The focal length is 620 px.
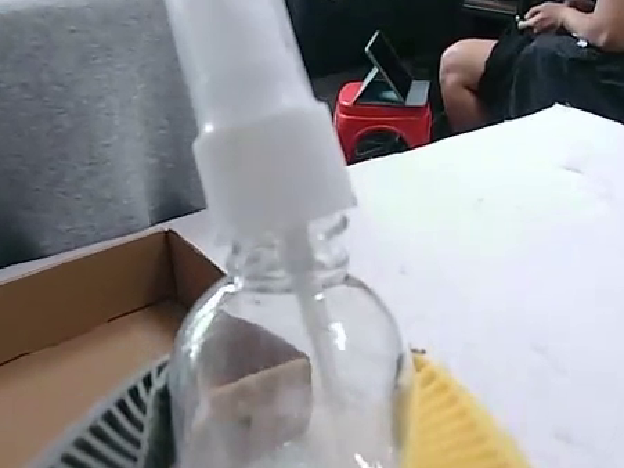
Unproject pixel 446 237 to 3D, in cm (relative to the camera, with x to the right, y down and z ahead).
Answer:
(10.2, 0.3, 48.7)

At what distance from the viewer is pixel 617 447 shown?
30.6 cm

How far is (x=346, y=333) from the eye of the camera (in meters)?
0.103

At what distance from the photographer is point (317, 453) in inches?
4.03

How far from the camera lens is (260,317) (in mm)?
101

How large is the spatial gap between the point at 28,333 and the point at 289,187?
33.9 centimetres

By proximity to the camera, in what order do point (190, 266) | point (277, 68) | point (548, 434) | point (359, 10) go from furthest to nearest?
point (359, 10) → point (190, 266) → point (548, 434) → point (277, 68)

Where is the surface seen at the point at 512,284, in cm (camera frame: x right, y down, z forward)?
(13.3, 3.4, 42.9)

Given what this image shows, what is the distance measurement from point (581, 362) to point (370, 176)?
0.931 feet

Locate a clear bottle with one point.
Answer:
(288, 424)

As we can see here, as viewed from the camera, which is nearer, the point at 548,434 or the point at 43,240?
the point at 548,434

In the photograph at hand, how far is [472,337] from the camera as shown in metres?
0.383

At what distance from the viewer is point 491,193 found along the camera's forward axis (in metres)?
0.548

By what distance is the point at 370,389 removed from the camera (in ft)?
0.340

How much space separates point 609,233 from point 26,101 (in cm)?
43.2

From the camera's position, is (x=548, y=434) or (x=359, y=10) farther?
(x=359, y=10)

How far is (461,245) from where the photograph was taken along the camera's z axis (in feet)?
1.560
